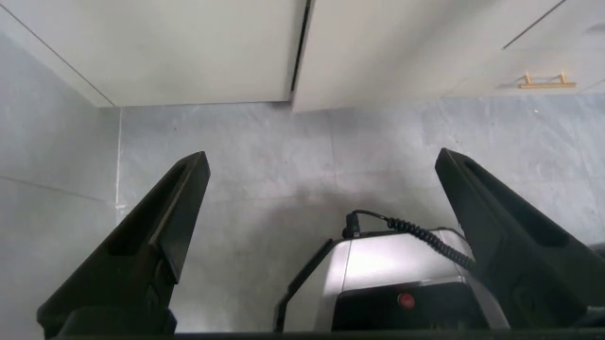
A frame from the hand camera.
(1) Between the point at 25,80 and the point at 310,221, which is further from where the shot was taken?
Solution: the point at 310,221
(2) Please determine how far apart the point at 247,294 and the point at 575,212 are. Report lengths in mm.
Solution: 954 mm
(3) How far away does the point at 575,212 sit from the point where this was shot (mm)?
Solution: 894 mm
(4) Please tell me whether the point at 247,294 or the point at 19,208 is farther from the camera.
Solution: the point at 247,294
